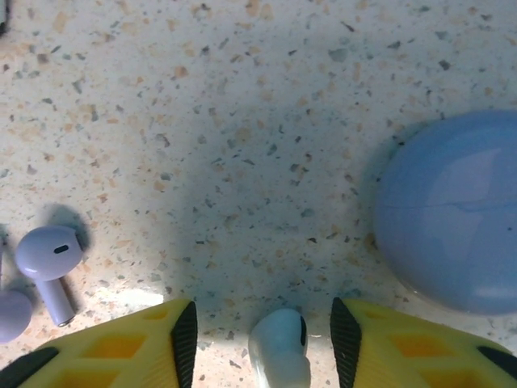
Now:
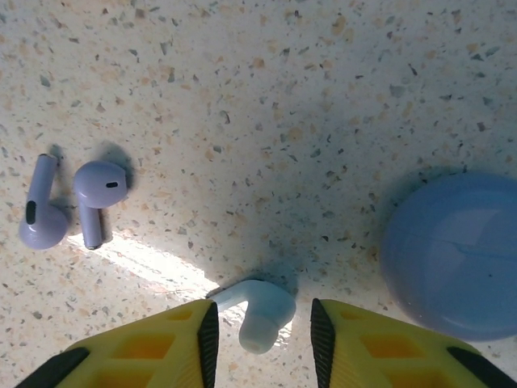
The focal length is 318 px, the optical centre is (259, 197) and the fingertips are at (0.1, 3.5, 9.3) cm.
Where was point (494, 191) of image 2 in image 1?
[482, 129]
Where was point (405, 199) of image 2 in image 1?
[386, 170]
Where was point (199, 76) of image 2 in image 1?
[122, 105]
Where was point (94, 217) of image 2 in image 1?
[57, 289]
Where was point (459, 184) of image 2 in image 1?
[441, 135]
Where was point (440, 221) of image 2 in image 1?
[431, 182]
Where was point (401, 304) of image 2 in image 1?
[419, 292]
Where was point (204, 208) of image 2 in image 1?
[171, 246]
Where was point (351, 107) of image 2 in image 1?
[294, 87]
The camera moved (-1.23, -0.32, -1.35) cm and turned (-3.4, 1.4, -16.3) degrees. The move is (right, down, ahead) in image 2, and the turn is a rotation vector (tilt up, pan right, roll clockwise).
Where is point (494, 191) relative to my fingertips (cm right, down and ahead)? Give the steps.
Same point in image 1: (482, 129)
Lens distortion: small
Without the rotation = (482, 129) rotated by (3.4, -1.4, 16.3) degrees = (485, 175)
Disparity in y = 175 - 191 = -16 px
Pixels from centre = 175 - 197 = -22 px
Depth = (focal length · move down - pixels from centre · move ahead) / disparity = (318 · (-0.32) - (-22) · (-1.35)) / (-16) = (-101.76 - 29.7) / (-16) = -131.46 / (-16) = 8.2 cm
Right of the camera = (x - centre x) · depth / focal length = (494 - 259) · 8.2 / 318 = 6.1 cm
Down from the camera = (y - centre y) · depth / focal length = (191 - 197) · 8.2 / 318 = -0.2 cm
Offset = (right, down, depth) - fingertips = (6.1, -0.2, 8.2) - (0.1, 3.5, 9.3) = (6.0, -3.7, -1.1) cm
Would the fingertips close on that exact spot? no
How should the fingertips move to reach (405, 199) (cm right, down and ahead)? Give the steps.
Same point in image 1: (386, 170)
Lens distortion: small
Without the rotation = (386, 170) rotated by (3.4, -1.4, 16.3) degrees = (383, 187)
Disparity in x = 383 - 405 = -22 px
Pixels from centre = 383 - 259 = 124 px
Depth = (focal length · move right - pixels from centre · move ahead) / disparity = (318 · (-1.23) - 124 · (-1.35)) / (-22) = (-391.14 - (-167.4)) / (-22) = -223.74 / (-22) = 10.2 cm
Right of the camera = (x - centre x) · depth / focal length = (405 - 259) · 10.2 / 318 = 4.7 cm
Down from the camera = (y - centre y) · depth / focal length = (199 - 197) · 10.2 / 318 = 0.1 cm
Offset = (right, down, depth) - fingertips = (4.7, 0.1, 10.2) - (0.1, 3.5, 9.3) = (4.6, -3.4, 0.9) cm
Would the fingertips close on that exact spot? no
